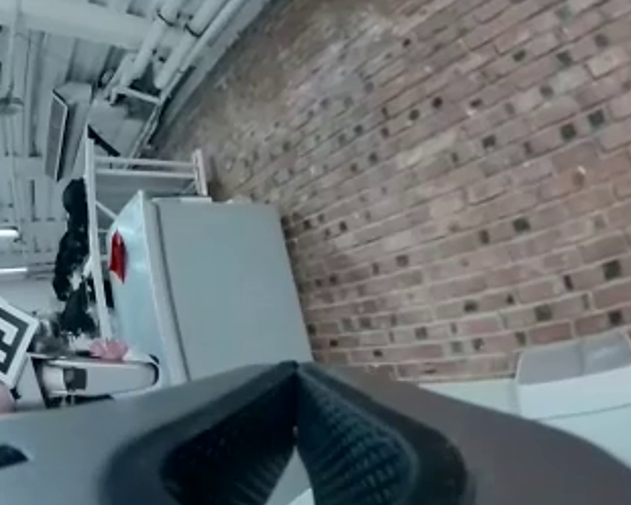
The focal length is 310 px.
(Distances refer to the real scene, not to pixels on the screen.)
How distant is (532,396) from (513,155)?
578mm

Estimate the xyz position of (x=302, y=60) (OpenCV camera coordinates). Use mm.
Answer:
(-51, -810, 1140)

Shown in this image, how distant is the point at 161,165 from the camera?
4.845 feet

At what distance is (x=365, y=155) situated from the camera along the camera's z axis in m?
1.007

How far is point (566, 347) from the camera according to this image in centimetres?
64.5

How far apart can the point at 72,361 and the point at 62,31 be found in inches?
75.92

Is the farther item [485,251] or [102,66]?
[102,66]

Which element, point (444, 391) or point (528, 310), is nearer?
point (528, 310)

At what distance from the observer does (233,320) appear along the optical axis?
95.4 centimetres

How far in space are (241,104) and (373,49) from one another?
2.569ft

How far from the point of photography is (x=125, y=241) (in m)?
0.919

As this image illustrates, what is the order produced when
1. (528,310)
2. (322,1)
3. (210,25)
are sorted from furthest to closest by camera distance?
(210,25), (322,1), (528,310)

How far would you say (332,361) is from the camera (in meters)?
1.192

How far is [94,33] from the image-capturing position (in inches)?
47.49

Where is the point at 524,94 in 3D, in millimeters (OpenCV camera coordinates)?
(563, -401, 663)

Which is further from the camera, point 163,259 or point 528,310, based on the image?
point 163,259

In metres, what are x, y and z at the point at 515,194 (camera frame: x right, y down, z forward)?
(0.530, -0.139, 0.723)

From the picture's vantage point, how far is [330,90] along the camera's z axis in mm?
1065

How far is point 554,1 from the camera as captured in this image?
0.545 m

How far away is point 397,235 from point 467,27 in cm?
68.0

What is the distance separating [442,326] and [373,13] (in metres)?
1.096

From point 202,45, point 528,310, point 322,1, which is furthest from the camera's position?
point 202,45

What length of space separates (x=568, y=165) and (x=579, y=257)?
0.228 meters
